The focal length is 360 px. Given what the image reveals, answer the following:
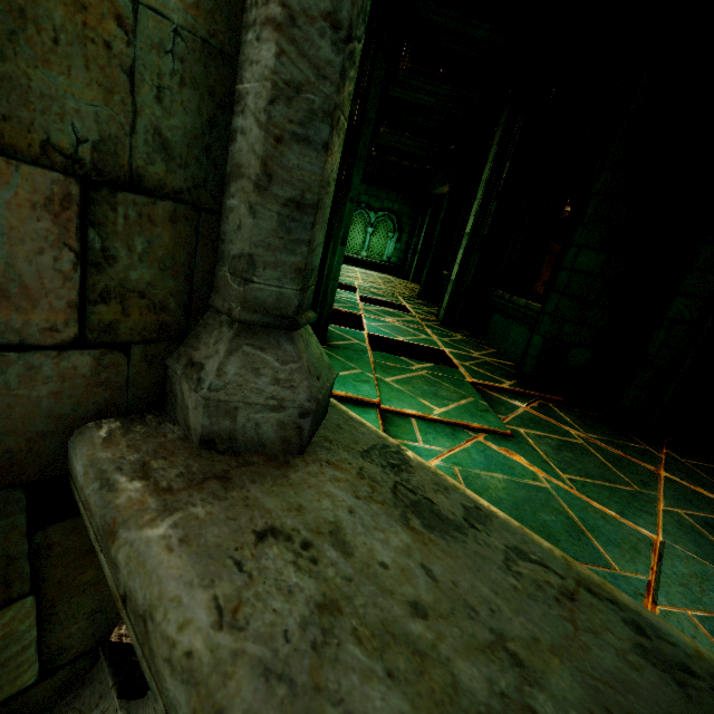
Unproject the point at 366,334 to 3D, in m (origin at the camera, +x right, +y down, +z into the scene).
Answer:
(0.12, -0.30, 4.63)

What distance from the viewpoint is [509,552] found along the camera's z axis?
0.75 metres

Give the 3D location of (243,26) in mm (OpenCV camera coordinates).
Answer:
(-236, -688, 743)

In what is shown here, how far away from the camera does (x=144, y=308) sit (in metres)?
0.82

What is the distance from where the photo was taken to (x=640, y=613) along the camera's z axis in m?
0.68

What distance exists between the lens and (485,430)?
2.77 m

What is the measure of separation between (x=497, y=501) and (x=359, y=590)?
1.64 meters

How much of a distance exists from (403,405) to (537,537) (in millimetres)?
1975

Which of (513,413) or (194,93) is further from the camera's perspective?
(513,413)

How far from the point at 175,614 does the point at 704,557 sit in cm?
271

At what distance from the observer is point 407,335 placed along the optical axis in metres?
5.14

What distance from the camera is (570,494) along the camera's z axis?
7.35 ft

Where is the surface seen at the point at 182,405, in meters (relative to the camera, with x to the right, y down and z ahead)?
(-0.42, 0.12, 0.87)

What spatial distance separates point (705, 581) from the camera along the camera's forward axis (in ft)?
5.69

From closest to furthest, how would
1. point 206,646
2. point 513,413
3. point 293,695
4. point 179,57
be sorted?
point 293,695 < point 206,646 < point 179,57 < point 513,413

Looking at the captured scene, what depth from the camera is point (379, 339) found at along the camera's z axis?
4.54 meters

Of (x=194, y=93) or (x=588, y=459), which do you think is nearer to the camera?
(x=194, y=93)

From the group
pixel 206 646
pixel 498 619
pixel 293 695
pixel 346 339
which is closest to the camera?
pixel 293 695

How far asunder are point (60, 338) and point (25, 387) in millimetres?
117

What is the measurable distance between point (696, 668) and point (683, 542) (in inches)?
79.2

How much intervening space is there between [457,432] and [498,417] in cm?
56

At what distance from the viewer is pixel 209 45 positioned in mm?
717

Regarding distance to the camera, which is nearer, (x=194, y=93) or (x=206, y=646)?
(x=206, y=646)
